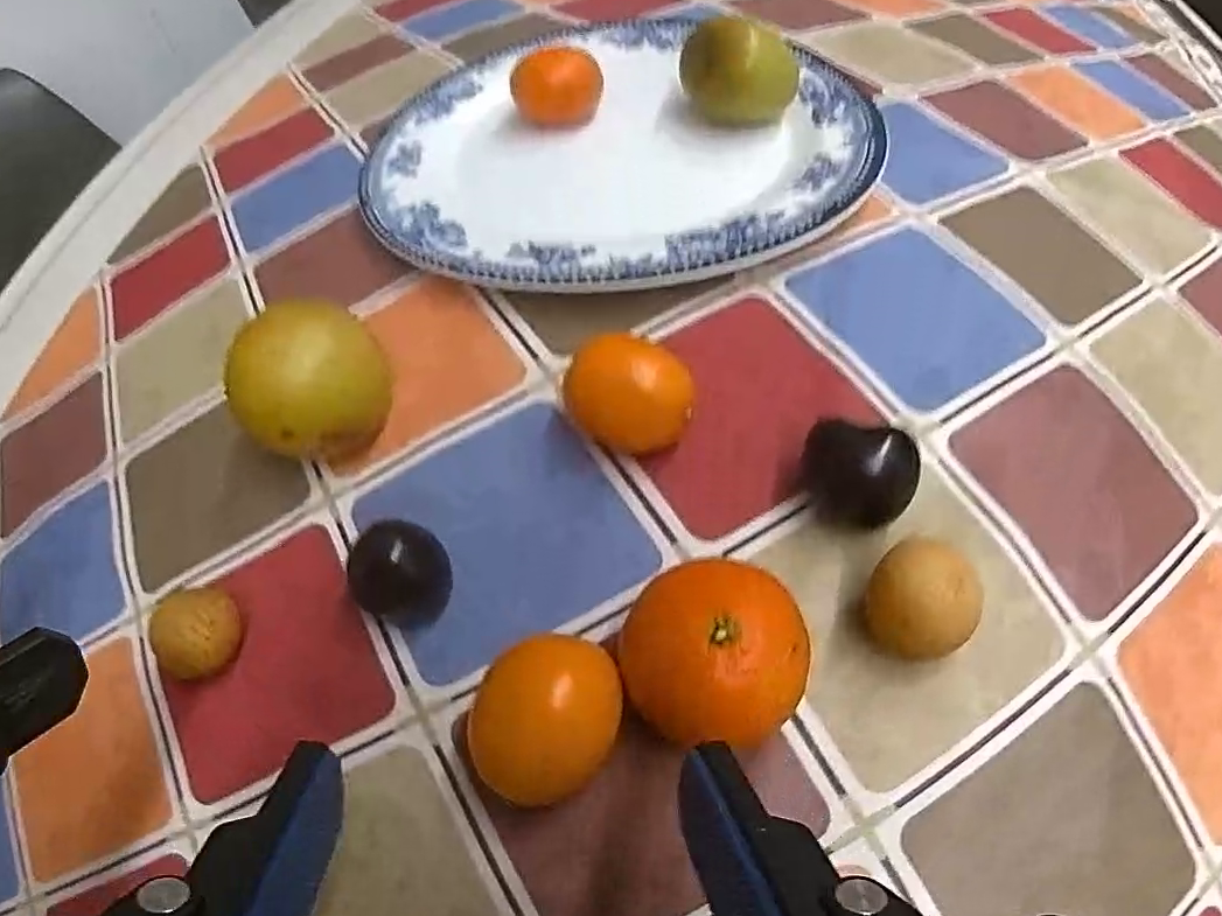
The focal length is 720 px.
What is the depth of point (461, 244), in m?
0.234
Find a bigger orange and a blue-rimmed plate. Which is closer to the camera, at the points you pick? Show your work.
Bigger orange: at (717, 641), depth ~ 13.3 cm
Blue-rimmed plate: at (639, 197), depth ~ 23.7 cm
Comparison: 13.3 < 23.7
Closer: bigger orange
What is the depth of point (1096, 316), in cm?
17.4
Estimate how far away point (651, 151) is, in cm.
24.9
